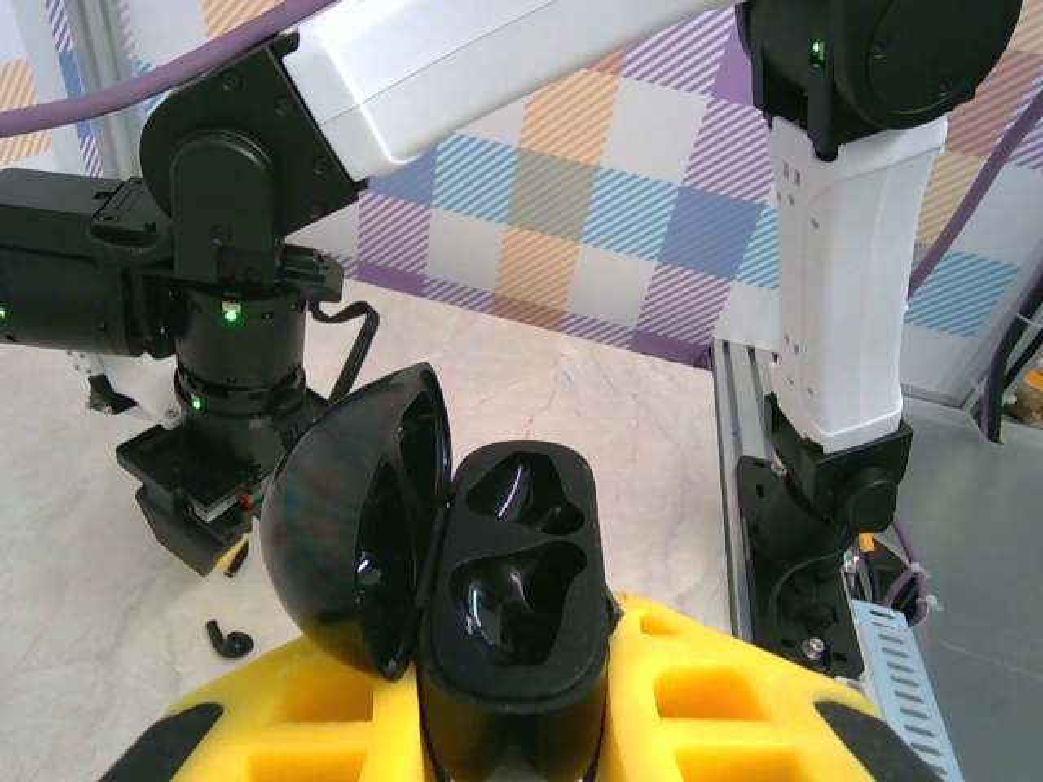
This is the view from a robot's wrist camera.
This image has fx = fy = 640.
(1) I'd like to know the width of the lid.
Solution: 2.1 centimeters
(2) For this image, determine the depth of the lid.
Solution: 7.1 centimeters
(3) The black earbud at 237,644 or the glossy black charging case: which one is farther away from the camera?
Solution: The black earbud
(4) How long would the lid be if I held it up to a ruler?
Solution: 3.5 centimeters
